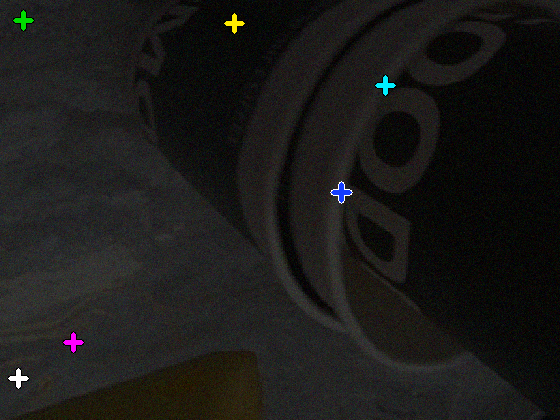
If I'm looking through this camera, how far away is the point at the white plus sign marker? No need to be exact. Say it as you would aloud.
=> Ten inches
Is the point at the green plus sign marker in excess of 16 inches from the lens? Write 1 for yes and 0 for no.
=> 0
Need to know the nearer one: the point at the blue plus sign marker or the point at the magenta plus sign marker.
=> The point at the blue plus sign marker
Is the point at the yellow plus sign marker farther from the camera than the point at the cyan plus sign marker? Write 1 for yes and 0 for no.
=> 1
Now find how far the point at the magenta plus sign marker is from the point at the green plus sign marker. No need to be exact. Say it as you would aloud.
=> Four inches
